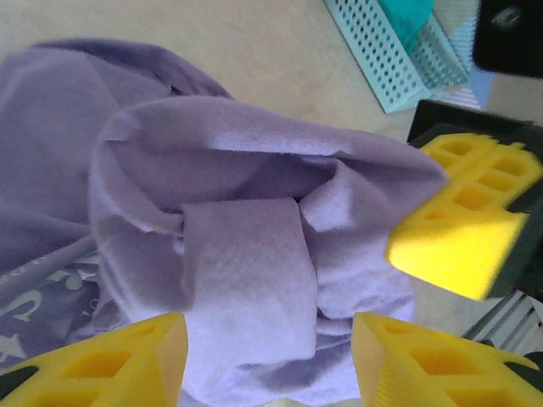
Estimate how far from the lens the point at x=228, y=343 is.
1: 127 millimeters
2: 72 millimeters

1

From the point at x=21, y=366, how far is the point at x=30, y=348?
1: 102 millimeters
2: 53 millimeters
3: 198 millimeters

3

How far from the camera would you say the point at x=30, y=348 is?
1: 106 millimeters
2: 218 millimeters

2

If you measured straight from the point at x=138, y=296 to the point at x=201, y=321 with a ruler, what would you get (millimetres)?

23 millimeters

Does the point at x=528, y=269 sit beyond the 73 millimeters mark from the camera?
1: No
2: Yes

2

Estimate depth: the point at x=138, y=296.
1: 56 millimeters
2: 231 millimeters
3: 114 millimeters

3

